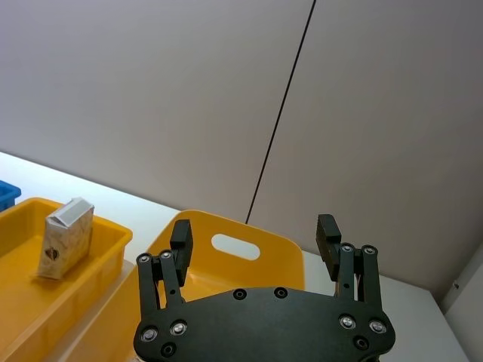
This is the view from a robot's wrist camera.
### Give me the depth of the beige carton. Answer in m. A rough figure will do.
0.39 metres.

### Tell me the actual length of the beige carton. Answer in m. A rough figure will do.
0.11 metres.

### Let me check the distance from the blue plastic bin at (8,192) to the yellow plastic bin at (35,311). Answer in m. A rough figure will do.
0.21 metres.

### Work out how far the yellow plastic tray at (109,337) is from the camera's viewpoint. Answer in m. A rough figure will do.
0.30 metres.

